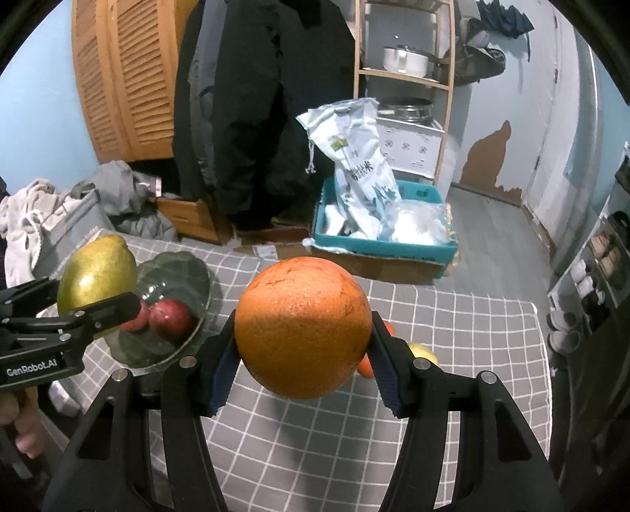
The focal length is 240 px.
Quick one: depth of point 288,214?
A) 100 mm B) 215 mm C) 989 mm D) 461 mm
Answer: C
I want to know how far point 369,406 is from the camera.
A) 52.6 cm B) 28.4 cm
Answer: B
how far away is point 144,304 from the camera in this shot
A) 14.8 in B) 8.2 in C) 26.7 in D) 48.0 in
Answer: A
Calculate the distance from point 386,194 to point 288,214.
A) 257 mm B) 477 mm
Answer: B
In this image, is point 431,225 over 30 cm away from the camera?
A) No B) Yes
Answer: B
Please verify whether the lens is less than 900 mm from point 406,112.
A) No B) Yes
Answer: B
